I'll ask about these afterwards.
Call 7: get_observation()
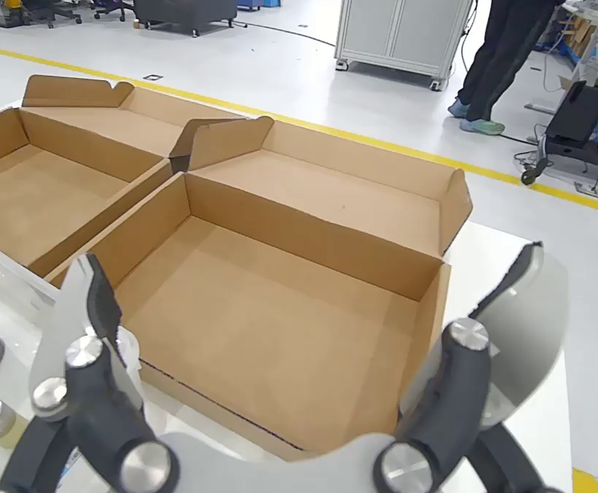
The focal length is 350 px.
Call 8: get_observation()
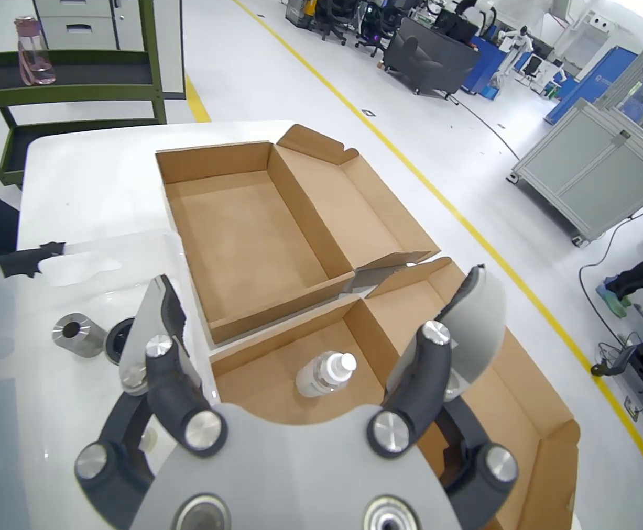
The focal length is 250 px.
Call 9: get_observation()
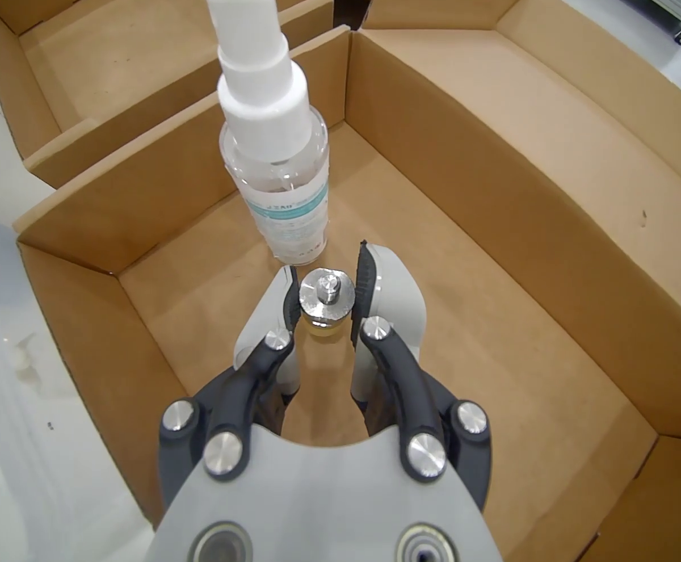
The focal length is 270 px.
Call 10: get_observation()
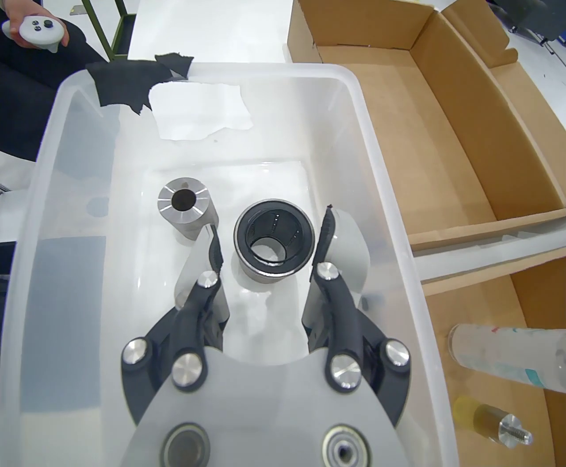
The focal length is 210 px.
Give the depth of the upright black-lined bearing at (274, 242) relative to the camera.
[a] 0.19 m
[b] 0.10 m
[a]
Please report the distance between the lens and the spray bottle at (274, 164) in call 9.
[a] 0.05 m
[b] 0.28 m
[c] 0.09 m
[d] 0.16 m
[c]
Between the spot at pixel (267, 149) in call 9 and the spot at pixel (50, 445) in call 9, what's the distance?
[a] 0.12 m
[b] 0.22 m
[b]
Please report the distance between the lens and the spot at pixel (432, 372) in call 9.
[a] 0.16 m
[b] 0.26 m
[a]
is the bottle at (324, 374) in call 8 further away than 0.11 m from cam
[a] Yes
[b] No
[a]
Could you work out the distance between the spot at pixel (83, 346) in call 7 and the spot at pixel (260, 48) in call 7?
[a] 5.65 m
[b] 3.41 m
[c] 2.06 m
[b]
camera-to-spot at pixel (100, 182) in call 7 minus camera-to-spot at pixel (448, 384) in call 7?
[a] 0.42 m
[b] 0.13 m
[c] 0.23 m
[a]
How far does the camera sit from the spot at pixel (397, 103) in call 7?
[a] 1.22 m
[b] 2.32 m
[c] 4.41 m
[b]
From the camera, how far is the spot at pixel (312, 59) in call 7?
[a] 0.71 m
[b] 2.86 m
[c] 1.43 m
[b]
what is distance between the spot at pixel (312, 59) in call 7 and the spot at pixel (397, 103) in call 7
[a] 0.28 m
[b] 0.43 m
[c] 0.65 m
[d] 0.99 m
[d]
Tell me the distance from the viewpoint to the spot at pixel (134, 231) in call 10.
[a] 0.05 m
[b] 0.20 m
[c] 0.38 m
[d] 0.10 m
[b]
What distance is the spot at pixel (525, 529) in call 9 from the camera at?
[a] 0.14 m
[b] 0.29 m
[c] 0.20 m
[a]
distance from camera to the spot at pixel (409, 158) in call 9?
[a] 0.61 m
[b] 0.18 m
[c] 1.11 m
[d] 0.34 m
[b]
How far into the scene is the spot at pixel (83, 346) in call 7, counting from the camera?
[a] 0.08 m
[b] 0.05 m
[a]
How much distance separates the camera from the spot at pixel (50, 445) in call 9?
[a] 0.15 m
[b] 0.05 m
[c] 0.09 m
[a]
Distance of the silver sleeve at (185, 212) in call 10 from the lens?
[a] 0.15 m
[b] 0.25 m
[a]
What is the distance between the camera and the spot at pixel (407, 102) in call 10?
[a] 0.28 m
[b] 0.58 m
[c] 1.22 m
[a]
